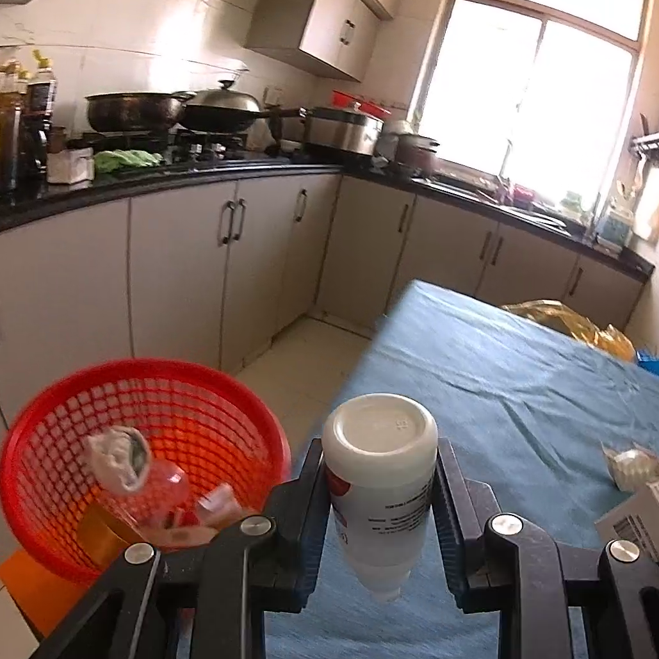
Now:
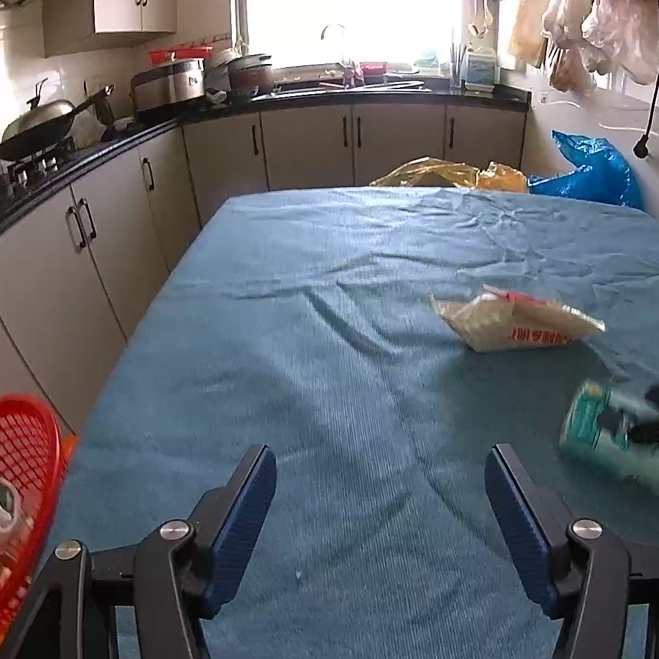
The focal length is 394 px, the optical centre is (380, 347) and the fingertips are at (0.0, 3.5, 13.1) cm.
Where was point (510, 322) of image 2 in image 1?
[651, 476]
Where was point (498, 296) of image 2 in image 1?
[648, 456]
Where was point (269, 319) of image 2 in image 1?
[476, 413]
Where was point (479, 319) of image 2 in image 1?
[635, 467]
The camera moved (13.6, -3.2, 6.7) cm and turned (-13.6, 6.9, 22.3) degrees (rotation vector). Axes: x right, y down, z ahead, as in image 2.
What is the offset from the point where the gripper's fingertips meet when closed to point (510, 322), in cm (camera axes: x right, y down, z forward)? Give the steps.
Match in image 1: (651, 476)
Lens distortion: too large to triangulate
Depth by eye ≈ 25.7 cm
Right of the camera ≈ 8.8 cm
Down from the camera ≈ -1.7 cm
From the fingertips = (right, down, depth) - fingertips = (8.8, -1.7, 25.7) - (0.0, 3.5, 13.1) = (8.8, -5.2, 12.6) cm
Between the fingers? no
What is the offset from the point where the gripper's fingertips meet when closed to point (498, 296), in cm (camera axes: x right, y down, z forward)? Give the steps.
Match in image 1: (648, 456)
Lens distortion: too large to triangulate
Depth by eye ≈ 25.7 cm
Right of the camera ≈ 8.0 cm
Down from the camera ≈ -3.4 cm
From the fingertips = (right, down, depth) - fingertips = (8.0, -3.4, 25.7) - (0.0, 3.5, 13.1) = (8.0, -6.9, 12.6) cm
Between the fingers? no
